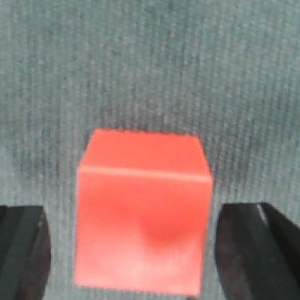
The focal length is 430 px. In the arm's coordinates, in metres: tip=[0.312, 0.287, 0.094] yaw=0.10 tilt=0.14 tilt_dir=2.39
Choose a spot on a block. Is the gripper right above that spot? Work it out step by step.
Block: at (143, 222)
Where the gripper would land: (127, 221)
Offset right in the image ~ 0.005 m
Offset up in the image ~ 0.008 m
Image right, in the arm's axes = (cos(yaw), sin(yaw)) = (cos(0.10), sin(0.10)) = (0.995, 0.100)
Image up, in the arm's axes = (-sin(yaw), cos(yaw)) = (-0.100, 0.995)
Move = offset right * image right + offset up * image up = 0.005 * (0.995, 0.100) + 0.008 * (-0.100, 0.995) = (0.004, 0.008) m
New position = tip + move = (0.312, 0.287) + (0.004, 0.008) = (0.316, 0.295) m
Length of the move = sqrt(0.004**2 + 0.008**2) = 0.009 m
Lined up (within 0.02 m)? 0.009 < 0.02, so yes
